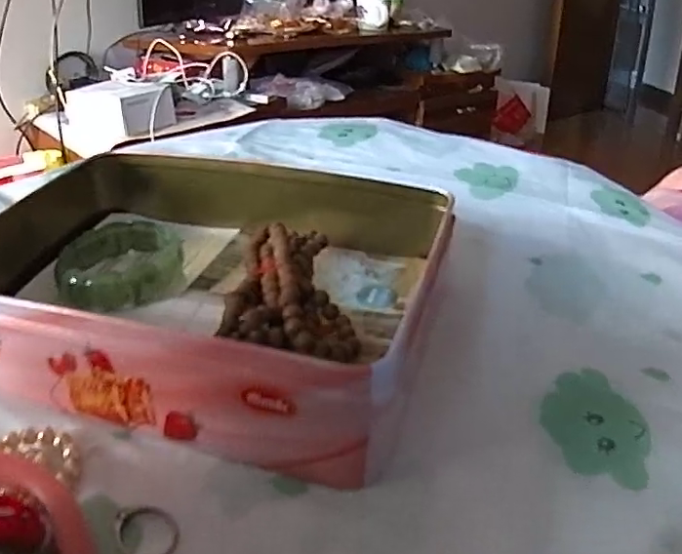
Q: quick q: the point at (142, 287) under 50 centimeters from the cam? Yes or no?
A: yes
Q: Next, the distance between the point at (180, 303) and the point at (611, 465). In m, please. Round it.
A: approx. 0.19 meters
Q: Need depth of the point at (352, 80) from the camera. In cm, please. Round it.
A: approx. 168 centimeters
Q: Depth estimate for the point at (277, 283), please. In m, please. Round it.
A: approx. 0.24 meters
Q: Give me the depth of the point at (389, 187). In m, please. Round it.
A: approx. 0.28 meters
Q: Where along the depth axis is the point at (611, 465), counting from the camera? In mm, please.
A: approx. 187 millimeters
